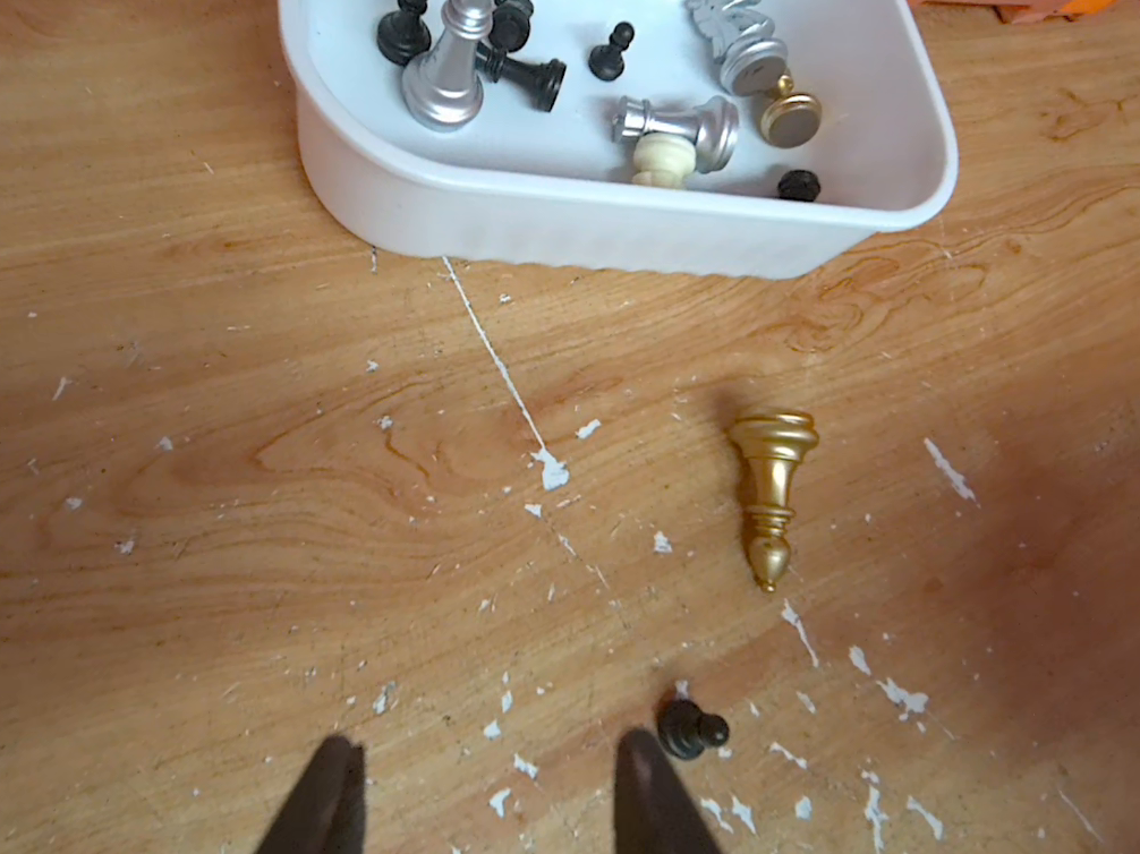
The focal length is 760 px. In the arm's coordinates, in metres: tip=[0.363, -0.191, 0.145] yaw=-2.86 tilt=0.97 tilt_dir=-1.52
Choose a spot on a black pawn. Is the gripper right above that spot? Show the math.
Black pawn: at (694, 727)
Spot straight below the gripper: (338, 757)
Error right in the image: about 0.101 m
Error up in the image: about 0.006 m
Image right, in the arm's axes = (cos(yaw), sin(yaw)) = (cos(-2.86), sin(-2.86)) = (-0.961, -0.278)
Image up, in the arm's axes = (-sin(yaw), cos(yaw)) = (0.278, -0.961)
Move = error right * image right + error up * image up = 0.101 * (-0.961, -0.278) + 0.006 * (0.278, -0.961) = (-0.095, -0.034) m
Goal = tip + move = (0.363, -0.191) + (-0.095, -0.034) = (0.268, -0.225) m
Length of the move = sqrt((-0.095)^2 + (-0.034)^2) = 0.101 m
Lined up (within 0.02 m)? 0.101 >= 0.02, so no
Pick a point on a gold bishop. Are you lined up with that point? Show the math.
Gold bishop: at (774, 493)
Spot straight below the gripper: (338, 757)
Error right in the image: about 0.139 m
Error up in the image: about 0.074 m
Image right, in the arm's axes = (cos(yaw), sin(yaw)) = (cos(-2.86), sin(-2.86)) = (-0.961, -0.278)
Image up, in the arm's axes = (-sin(yaw), cos(yaw)) = (0.278, -0.961)
Move = error right * image right + error up * image up = 0.139 * (-0.961, -0.278) + 0.074 * (0.278, -0.961) = (-0.113, -0.110) m
Goal = tip + move = (0.363, -0.191) + (-0.113, -0.110) = (0.250, -0.301) m
Length of the move = sqrt((-0.113)^2 + (-0.110)^2) = 0.158 m
Lined up (within 0.02 m)? 0.158 >= 0.02, so no
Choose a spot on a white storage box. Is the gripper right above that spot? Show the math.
White storage box: at (619, 233)
Spot straight below the gripper: (338, 757)
Error right in the image: about 0.073 m
Error up in the image: about 0.142 m
Image right, in the arm's axes = (cos(yaw), sin(yaw)) = (cos(-2.86), sin(-2.86)) = (-0.961, -0.278)
Image up, in the arm's axes = (-sin(yaw), cos(yaw)) = (0.278, -0.961)
Move = error right * image right + error up * image up = 0.073 * (-0.961, -0.278) + 0.142 * (0.278, -0.961) = (-0.031, -0.157) m
Goal = tip + move = (0.363, -0.191) + (-0.031, -0.157) = (0.332, -0.348) m
Length of the move = sqrt((-0.031)^2 + (-0.157)^2) = 0.160 m
Lined up (within 0.02 m)? 0.160 >= 0.02, so no
